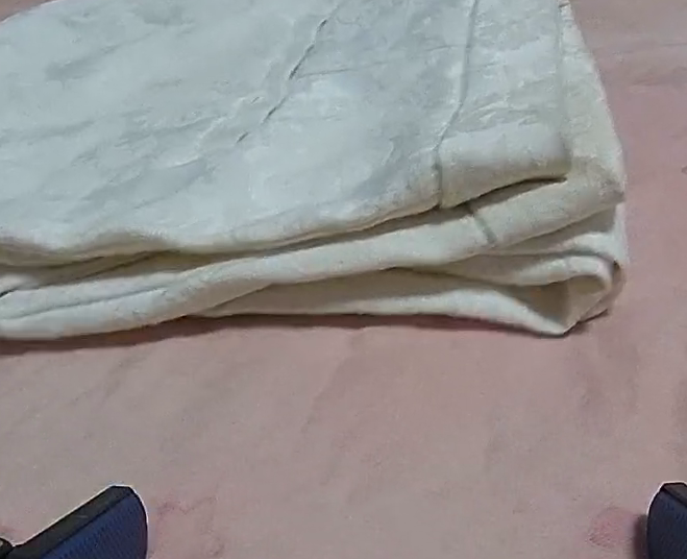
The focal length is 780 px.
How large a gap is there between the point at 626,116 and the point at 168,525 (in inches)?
9.52

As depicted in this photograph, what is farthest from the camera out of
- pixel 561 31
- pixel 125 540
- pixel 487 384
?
pixel 561 31

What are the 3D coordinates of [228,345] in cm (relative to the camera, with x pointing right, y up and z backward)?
(-3.0, -1.7, -20.0)

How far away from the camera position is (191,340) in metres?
0.202

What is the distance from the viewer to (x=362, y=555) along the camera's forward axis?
14.6cm

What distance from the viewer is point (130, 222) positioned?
0.199 m

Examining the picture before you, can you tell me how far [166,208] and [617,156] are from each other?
0.392ft

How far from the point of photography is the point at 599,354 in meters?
0.186

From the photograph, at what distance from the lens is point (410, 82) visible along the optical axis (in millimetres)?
256

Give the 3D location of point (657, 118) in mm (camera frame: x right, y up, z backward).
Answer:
(128, 68, -298)

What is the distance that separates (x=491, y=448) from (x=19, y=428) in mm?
115

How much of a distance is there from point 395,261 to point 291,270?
1.02 inches

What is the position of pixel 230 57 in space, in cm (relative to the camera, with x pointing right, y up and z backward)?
(-4.6, 8.9, -30.3)

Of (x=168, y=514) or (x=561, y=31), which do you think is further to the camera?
(x=561, y=31)

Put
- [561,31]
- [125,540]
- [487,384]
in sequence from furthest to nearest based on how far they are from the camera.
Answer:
1. [561,31]
2. [487,384]
3. [125,540]

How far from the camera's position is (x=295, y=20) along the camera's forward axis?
319 millimetres

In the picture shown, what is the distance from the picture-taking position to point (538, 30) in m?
0.256

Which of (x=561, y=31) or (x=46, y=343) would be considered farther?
(x=561, y=31)

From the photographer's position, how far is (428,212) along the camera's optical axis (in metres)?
0.196

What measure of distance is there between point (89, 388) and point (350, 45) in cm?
16.8

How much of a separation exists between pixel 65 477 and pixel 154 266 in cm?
6.0

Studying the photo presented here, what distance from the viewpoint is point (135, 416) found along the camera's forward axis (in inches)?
7.15

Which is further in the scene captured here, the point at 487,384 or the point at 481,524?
the point at 487,384
